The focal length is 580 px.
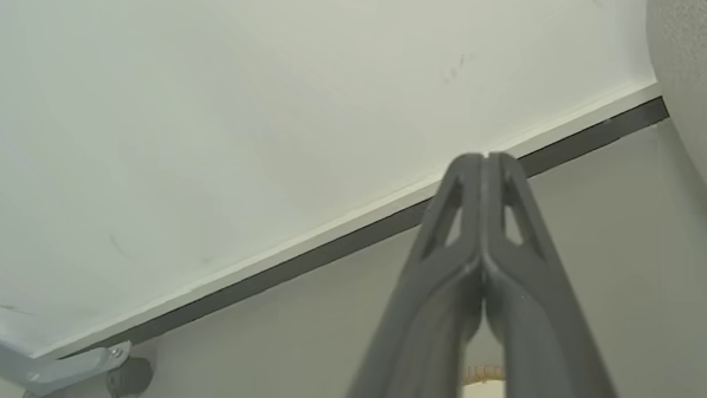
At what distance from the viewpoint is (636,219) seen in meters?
0.624

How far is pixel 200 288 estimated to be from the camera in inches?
39.87

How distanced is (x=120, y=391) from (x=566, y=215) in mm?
740

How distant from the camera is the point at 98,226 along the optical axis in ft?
3.082

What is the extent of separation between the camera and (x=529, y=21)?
0.614 meters

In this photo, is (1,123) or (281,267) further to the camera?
(281,267)

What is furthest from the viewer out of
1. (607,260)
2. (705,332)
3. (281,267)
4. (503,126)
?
(281,267)

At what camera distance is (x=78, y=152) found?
84.2 cm

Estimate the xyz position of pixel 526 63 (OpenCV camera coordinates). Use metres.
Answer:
(0.200, -0.161, 0.651)

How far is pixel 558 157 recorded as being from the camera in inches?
28.89

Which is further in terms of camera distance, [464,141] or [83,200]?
[83,200]

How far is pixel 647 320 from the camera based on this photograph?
1.798 ft

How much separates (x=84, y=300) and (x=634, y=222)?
87.3cm

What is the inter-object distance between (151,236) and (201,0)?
407 mm

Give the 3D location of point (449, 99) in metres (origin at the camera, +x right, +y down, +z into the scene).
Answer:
(0.116, -0.123, 0.704)

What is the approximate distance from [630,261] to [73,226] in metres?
0.770

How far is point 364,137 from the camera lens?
76.3 cm

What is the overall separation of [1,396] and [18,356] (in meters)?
0.062

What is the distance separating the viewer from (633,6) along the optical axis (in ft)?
1.900

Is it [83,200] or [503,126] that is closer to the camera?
[503,126]

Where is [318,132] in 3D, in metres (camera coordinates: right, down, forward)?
(-0.041, -0.085, 0.767)

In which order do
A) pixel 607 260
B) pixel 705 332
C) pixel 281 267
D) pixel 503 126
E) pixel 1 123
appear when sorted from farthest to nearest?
pixel 281 267
pixel 1 123
pixel 503 126
pixel 607 260
pixel 705 332

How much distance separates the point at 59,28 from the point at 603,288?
0.661 metres
